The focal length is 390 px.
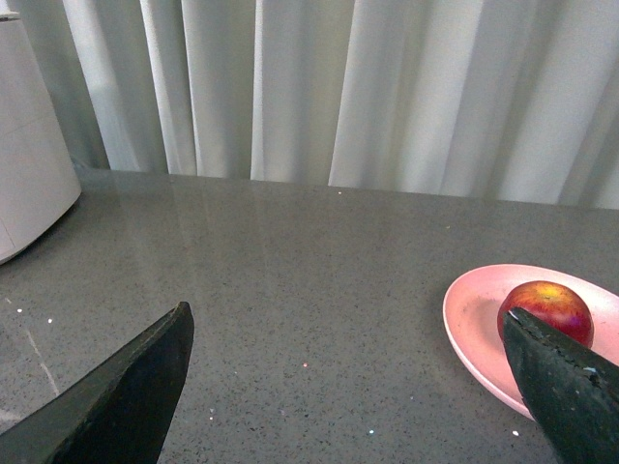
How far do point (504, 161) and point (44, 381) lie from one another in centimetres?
73.5

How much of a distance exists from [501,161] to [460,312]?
1.234 feet

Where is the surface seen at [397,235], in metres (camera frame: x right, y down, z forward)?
(0.135, -0.003, 0.593)

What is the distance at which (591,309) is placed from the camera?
440mm

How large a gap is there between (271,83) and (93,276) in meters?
0.402

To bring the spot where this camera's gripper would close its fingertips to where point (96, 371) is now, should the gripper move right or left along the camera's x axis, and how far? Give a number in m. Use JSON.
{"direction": "left", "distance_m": 0.050}

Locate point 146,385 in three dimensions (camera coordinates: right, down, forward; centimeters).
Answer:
(-3.3, 3.0, 7.7)

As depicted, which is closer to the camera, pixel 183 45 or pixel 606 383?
pixel 606 383

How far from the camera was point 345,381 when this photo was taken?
36.9cm

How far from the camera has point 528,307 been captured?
363mm

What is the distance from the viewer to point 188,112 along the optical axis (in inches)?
28.01

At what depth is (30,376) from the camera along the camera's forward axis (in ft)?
1.225

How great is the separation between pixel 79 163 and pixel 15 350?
0.535 meters

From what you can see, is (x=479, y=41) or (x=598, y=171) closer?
(x=479, y=41)

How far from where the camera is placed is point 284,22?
59.2 centimetres

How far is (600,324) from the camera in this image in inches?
16.76

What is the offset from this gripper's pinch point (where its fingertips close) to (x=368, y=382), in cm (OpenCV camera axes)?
(4.9, 11.7, 26.7)

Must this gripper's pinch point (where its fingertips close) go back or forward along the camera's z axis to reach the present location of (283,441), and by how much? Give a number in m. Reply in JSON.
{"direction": "forward", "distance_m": 0.217}

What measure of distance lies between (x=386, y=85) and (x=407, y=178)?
0.565 ft

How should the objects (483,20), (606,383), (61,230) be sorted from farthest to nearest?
(61,230) > (483,20) > (606,383)

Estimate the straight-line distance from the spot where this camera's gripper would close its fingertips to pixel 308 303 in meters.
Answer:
0.367

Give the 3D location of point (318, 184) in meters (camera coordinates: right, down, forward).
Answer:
(0.019, -0.105, 0.761)

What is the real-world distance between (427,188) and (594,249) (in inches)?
10.77

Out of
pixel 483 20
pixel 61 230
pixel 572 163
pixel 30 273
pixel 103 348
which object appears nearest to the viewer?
pixel 103 348

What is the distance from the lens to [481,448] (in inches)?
12.42

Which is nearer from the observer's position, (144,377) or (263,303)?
(144,377)

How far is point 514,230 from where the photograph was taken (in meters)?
0.609
